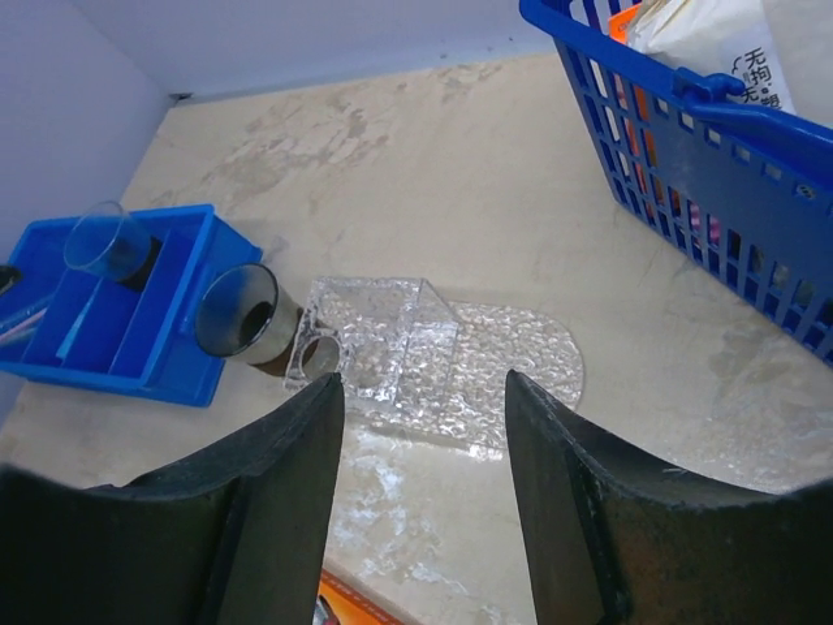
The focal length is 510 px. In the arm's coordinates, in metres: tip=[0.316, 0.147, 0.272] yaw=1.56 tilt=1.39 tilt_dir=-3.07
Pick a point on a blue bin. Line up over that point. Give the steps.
Blue bin: pixel (730, 179)
Going straight down, the gripper lands at: (575, 506)
Offset right in the picture ≈ 0.120 m
Offset up in the picture ≈ 0.129 m
Picture right, in the arm's axes = (cos(yaw), sin(yaw)) = (cos(1.56), sin(1.56)) = (0.011, 1.000)
Picture up, in the arm's axes = (-sin(yaw), cos(yaw)) = (-1.000, 0.011)
Move = offset right × picture right + offset up × picture up = 0.120 × (0.011, 1.000) + 0.129 × (-1.000, 0.011) = (-0.128, 0.121) m
Goal = tip + move = (0.316, 0.147) + (-0.128, 0.121) = (0.188, 0.268) m
Distance to move = √((-0.128)² + 0.121²) = 0.176 m
Lined up already (within 0.02 m)? 0.176 ≥ 0.02, so no
